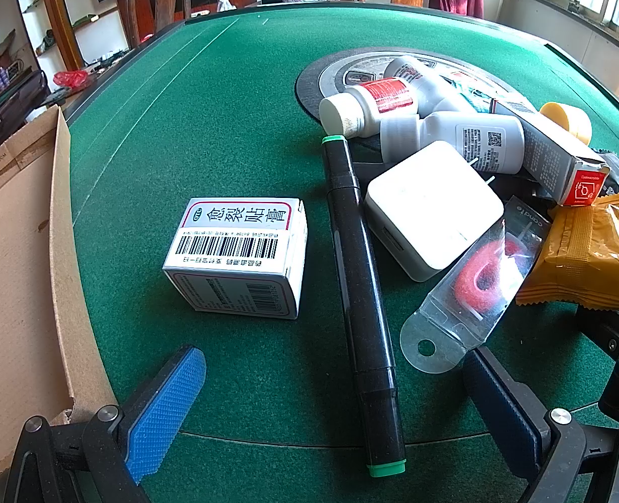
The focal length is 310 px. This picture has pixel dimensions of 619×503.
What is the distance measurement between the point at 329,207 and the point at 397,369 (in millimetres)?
70

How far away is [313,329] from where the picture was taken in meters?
0.12

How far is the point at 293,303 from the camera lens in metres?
0.11

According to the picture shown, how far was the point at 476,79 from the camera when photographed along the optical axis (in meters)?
0.25

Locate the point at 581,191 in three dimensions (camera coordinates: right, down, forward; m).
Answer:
(0.128, -0.031, 0.104)

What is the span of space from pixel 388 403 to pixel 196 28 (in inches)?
24.84

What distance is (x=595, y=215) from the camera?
0.10 metres

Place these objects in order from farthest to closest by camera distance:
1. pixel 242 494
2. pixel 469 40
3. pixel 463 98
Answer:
pixel 469 40 > pixel 463 98 > pixel 242 494

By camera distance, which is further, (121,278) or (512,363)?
(121,278)

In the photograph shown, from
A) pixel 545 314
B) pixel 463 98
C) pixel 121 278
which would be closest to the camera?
pixel 545 314

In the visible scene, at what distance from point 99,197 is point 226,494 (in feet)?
0.65

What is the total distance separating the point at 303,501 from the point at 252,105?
0.820ft

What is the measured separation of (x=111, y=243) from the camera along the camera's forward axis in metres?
0.15

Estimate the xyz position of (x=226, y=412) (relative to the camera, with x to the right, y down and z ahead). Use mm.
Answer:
(-32, 60, 103)

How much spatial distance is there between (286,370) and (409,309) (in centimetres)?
5.6

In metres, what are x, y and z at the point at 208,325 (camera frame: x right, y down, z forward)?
(-0.043, 0.031, 0.124)

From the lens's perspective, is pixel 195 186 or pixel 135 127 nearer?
pixel 195 186

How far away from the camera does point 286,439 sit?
0.10 meters

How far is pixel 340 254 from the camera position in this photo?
4.51 inches

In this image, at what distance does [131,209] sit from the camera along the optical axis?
16.9 cm

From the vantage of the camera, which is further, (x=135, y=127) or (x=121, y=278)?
(x=135, y=127)

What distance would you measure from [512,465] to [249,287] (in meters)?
0.10

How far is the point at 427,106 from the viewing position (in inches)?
6.82
